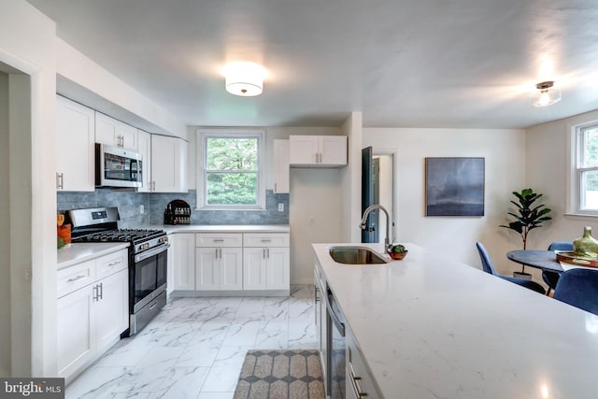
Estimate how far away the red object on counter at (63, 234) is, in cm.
241.4
